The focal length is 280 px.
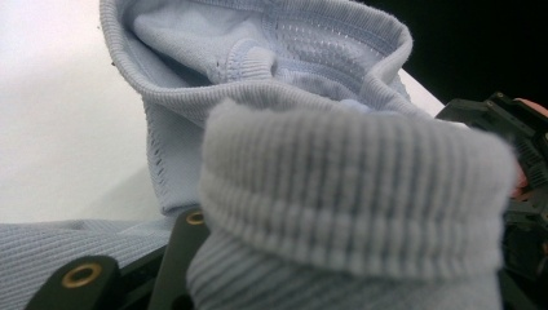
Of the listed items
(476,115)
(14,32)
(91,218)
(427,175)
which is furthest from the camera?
(476,115)

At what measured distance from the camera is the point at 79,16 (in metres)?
0.258

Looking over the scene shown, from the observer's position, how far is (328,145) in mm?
47

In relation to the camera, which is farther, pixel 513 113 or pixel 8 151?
pixel 513 113

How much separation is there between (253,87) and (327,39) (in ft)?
0.258

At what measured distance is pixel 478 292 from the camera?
5.4 centimetres

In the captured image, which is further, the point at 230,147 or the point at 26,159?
the point at 26,159

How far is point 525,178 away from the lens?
244 millimetres

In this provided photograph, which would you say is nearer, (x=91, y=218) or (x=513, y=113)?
(x=91, y=218)

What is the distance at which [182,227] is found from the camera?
0.267 feet

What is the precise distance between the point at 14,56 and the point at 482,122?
0.400 meters

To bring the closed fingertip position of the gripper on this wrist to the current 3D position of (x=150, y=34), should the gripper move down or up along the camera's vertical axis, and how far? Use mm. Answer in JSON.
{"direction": "up", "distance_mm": 59}

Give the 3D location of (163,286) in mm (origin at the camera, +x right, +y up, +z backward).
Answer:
(-24, -29, -61)

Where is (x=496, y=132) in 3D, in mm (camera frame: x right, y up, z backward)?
(204, 21, -255)

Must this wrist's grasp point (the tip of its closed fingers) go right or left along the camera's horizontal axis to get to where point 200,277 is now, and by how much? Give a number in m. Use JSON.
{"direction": "left", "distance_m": 0.025}

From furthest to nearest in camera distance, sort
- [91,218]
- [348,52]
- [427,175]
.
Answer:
[91,218]
[348,52]
[427,175]

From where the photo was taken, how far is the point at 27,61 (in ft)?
0.717

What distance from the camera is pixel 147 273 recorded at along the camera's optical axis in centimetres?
7.3

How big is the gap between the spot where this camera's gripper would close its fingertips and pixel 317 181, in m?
0.065

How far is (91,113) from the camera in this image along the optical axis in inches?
8.62

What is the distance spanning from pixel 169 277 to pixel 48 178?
17.7 centimetres

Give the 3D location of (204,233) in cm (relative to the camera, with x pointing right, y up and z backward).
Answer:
(-2.0, -2.2, -7.9)

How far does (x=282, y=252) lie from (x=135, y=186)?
185mm

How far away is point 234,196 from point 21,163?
20.3 cm

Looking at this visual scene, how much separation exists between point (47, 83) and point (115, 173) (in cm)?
9.3

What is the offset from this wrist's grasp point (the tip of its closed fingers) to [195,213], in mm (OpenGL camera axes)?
(-34, -11, 26)

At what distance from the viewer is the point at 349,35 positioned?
0.146 m
